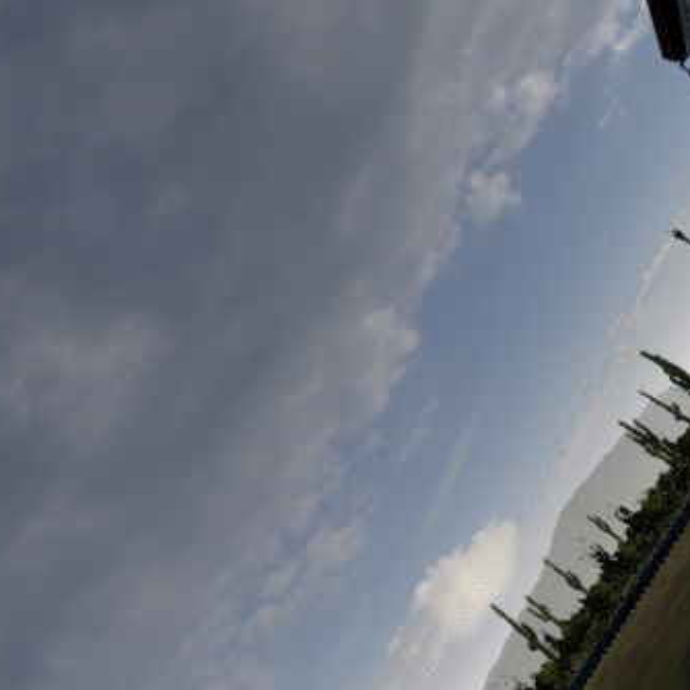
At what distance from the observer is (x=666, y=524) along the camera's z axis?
38.0 m

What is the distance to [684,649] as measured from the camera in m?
15.3

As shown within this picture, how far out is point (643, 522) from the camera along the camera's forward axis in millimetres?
54231

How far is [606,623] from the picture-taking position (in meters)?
39.8

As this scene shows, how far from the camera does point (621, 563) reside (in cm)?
4950

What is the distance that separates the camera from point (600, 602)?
46537 mm

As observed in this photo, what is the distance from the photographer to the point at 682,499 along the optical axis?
3735 centimetres

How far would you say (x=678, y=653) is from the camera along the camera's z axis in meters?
15.7

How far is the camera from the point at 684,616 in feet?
57.4

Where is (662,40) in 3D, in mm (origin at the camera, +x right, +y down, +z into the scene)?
(3506, -3370, 6750)
